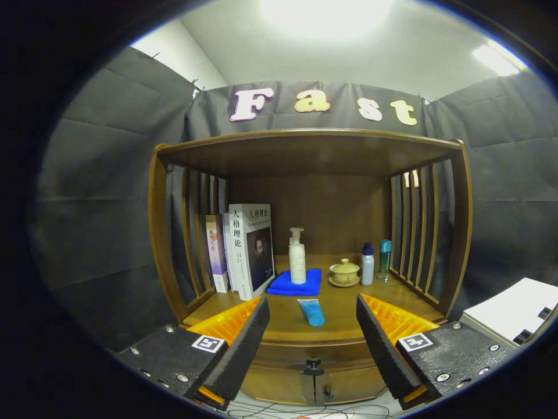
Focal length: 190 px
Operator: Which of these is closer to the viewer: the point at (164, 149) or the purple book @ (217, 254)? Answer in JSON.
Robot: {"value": "point at (164, 149)"}
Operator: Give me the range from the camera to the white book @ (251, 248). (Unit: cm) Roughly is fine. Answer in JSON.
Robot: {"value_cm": 43}
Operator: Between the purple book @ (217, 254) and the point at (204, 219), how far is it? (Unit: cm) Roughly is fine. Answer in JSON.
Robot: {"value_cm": 10}
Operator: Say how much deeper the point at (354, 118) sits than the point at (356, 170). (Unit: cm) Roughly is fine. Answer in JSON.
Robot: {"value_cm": 51}
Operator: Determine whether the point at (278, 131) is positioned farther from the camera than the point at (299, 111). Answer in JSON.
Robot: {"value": false}
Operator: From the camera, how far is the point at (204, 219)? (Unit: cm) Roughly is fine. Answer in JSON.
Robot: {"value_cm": 45}
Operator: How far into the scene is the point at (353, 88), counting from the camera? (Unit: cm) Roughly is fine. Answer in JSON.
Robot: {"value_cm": 103}
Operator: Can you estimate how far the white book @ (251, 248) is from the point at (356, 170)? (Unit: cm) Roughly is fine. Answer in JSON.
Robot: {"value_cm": 37}
